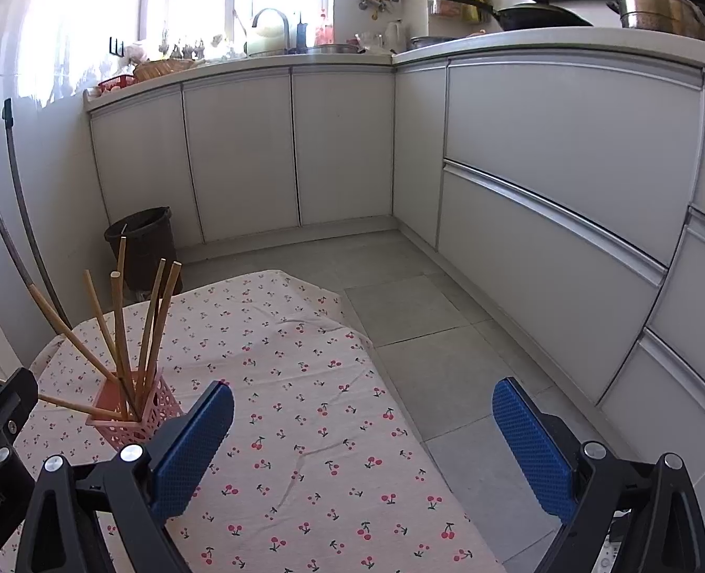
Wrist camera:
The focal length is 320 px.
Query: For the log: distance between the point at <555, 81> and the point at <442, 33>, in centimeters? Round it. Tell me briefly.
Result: The 3D distance between the point at <555, 81> and the point at <442, 33> comes to 111 cm.
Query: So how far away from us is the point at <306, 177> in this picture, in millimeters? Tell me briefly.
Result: Measured from the camera, the point at <306, 177> is 1201 mm away.
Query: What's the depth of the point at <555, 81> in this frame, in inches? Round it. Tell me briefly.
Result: Measured from the camera, the point at <555, 81> is 17 in away.
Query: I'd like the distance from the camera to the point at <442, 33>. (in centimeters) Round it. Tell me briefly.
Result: In camera coordinates, the point at <442, 33> has a depth of 118 cm.
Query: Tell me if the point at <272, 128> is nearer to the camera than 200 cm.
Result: yes
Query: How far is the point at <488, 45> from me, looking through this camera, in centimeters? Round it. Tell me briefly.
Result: The range from the camera to the point at <488, 45> is 55 cm.
